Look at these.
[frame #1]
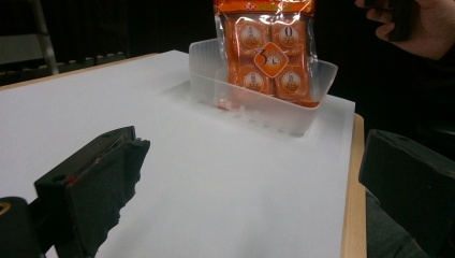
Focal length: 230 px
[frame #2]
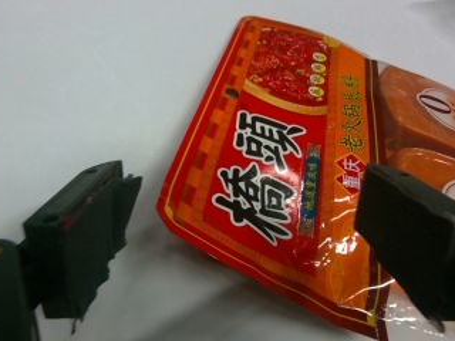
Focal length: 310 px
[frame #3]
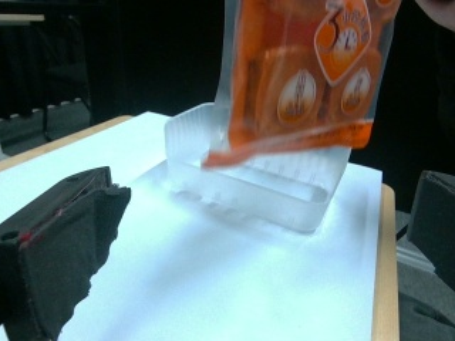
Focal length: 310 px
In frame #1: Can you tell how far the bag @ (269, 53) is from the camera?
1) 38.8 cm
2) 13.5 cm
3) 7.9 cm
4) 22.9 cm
1
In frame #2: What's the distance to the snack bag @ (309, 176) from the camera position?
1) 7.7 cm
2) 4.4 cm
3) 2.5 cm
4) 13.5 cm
4
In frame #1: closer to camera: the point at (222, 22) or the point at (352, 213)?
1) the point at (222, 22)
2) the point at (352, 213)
2
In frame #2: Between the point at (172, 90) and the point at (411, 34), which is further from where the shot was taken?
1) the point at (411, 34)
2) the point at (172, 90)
1
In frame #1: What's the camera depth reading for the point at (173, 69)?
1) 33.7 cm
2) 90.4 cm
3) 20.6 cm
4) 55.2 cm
4
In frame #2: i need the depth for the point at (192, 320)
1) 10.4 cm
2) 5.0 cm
1
